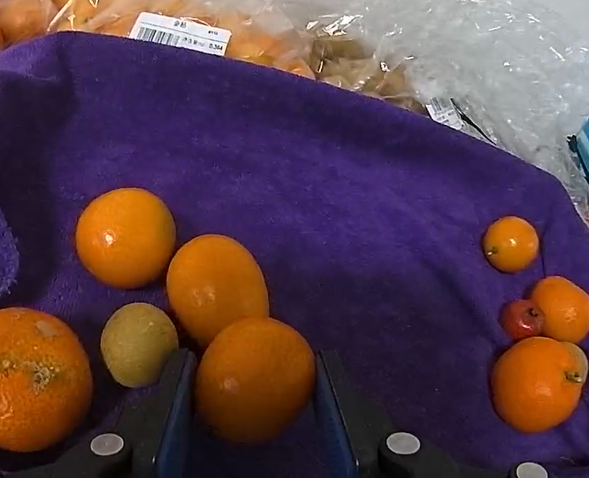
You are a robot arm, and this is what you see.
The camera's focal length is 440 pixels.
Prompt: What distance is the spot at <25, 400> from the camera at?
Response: 9 cm, roughly.

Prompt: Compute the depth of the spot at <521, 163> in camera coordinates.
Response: Estimated at 26 cm.

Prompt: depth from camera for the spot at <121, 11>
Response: About 22 cm from the camera.

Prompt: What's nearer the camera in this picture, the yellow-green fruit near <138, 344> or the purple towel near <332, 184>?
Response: The yellow-green fruit is closer to the camera.

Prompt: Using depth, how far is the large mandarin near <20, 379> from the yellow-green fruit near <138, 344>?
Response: roughly 4 cm

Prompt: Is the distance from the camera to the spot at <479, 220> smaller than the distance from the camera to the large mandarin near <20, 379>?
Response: No

